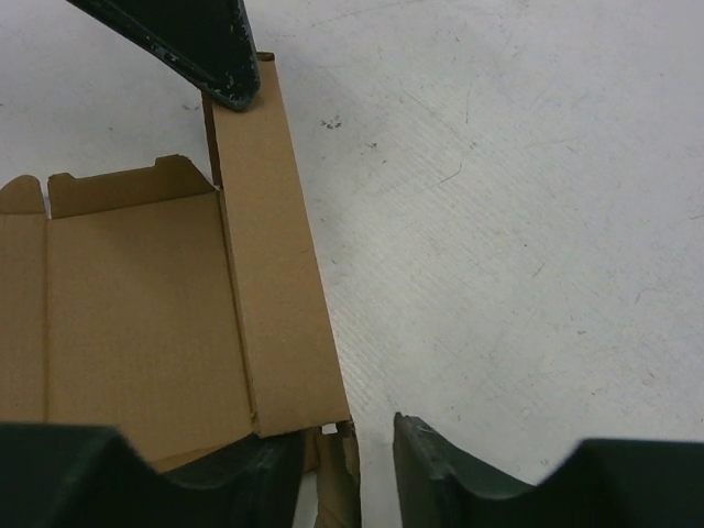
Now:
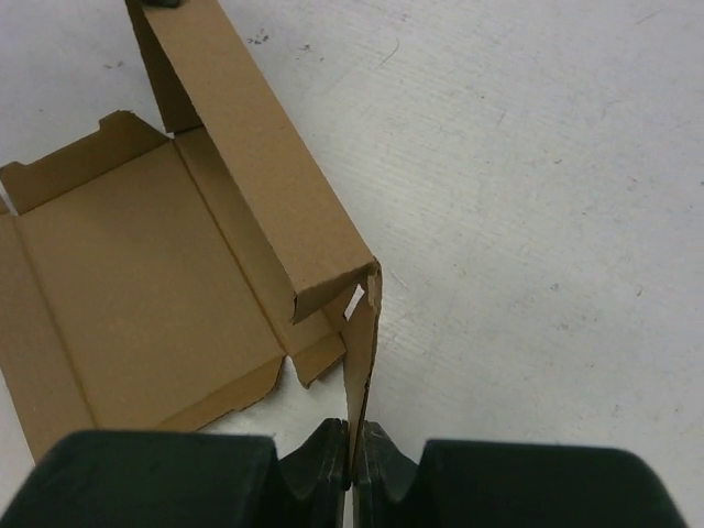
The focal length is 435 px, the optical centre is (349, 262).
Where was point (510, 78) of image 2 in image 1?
[557, 235]
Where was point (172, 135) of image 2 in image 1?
[218, 188]
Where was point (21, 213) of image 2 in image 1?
[54, 218]
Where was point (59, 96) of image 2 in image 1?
[132, 121]
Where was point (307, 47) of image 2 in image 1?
[374, 146]
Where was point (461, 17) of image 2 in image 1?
[526, 161]
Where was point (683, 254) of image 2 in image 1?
hidden
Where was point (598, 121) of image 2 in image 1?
[631, 303]
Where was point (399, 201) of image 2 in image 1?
[417, 325]
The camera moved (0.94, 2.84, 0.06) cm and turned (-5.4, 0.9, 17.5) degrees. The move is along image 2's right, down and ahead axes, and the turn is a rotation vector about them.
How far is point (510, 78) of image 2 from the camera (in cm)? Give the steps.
In image 1: (557, 235)
Lens distortion: small
Without the rotation = (557, 235) rotated by (5.4, -0.9, -17.5) degrees = (528, 133)
Parallax in y = 133 - 78 = 55 px
Pixels from centre = 133 - 262 = -129 px
Depth = (focal length * move down - pixels from centre * move ahead) / parallax = (435 * 2.84 - (-129) * 0.06) / 55 = (1235.4 - (-7.74)) / 55 = 1243.14 / 55 = 22.6 cm
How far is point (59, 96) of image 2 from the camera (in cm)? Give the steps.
In image 1: (132, 121)
Lens distortion: small
Without the rotation = (132, 121) rotated by (5.4, -0.9, -17.5) degrees = (77, 150)
Parallax in y = 150 - 96 = 54 px
Pixels from centre = 150 - 262 = -112 px
Depth = (focal length * move down - pixels from centre * move ahead) / parallax = (435 * 2.84 - (-112) * 0.06) / 54 = (1235.4 - (-6.72)) / 54 = 1242.12 / 54 = 23.0 cm
